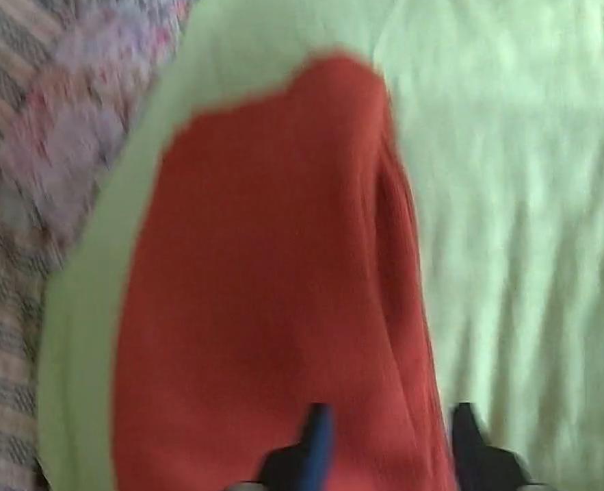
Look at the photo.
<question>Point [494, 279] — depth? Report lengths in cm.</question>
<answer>Roughly 17.3 centimetres</answer>
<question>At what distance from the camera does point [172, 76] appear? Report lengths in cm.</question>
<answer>Roughly 51.4 centimetres</answer>
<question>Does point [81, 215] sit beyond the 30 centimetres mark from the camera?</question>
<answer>Yes</answer>
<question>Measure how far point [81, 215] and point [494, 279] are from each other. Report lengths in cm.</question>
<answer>Roughly 63.7 centimetres</answer>
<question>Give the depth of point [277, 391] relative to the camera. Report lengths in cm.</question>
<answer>Roughly 17.9 centimetres</answer>
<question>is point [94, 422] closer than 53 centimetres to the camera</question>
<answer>Yes</answer>
